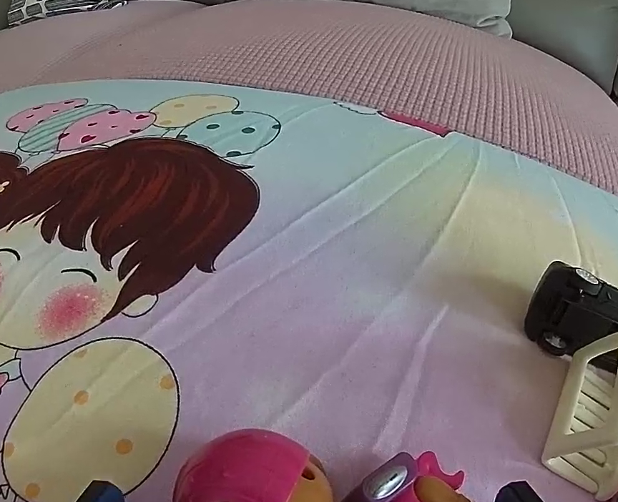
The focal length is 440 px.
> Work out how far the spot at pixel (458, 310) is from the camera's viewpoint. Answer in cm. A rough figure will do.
16
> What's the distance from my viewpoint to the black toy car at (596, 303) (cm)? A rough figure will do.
13
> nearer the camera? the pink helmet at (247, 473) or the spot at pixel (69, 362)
pink helmet at (247, 473)
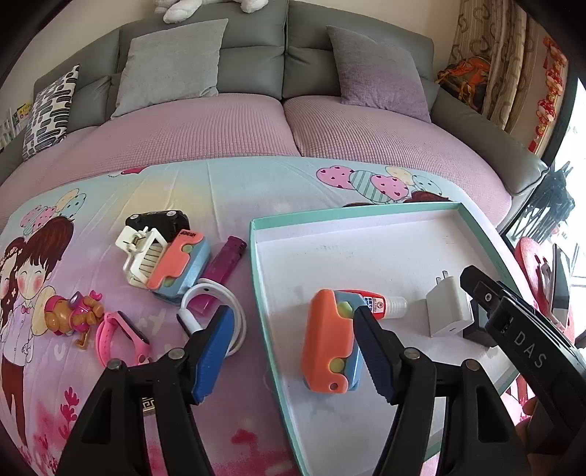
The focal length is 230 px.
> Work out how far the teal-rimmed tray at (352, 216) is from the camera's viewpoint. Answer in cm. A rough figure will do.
22
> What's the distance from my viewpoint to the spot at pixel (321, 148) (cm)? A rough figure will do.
41
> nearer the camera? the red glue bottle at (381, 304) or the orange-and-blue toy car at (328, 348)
orange-and-blue toy car
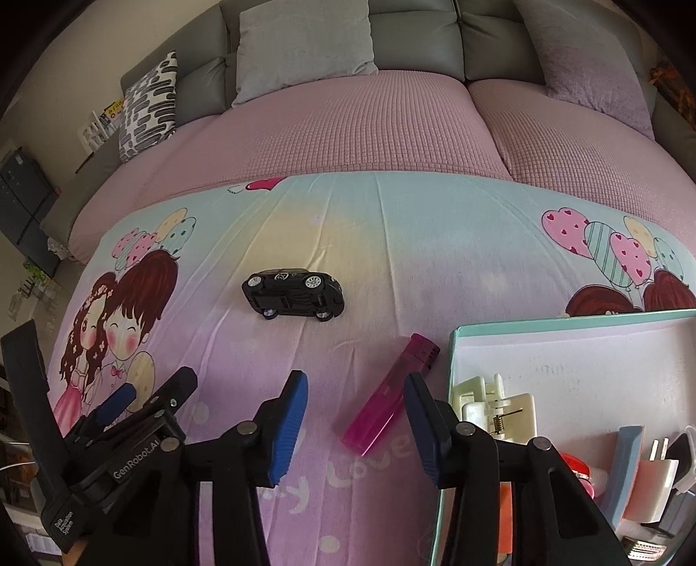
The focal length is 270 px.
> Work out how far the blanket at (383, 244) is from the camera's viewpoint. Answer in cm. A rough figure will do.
20
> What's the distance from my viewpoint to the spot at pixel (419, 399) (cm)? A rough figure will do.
9
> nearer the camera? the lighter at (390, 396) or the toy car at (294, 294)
lighter
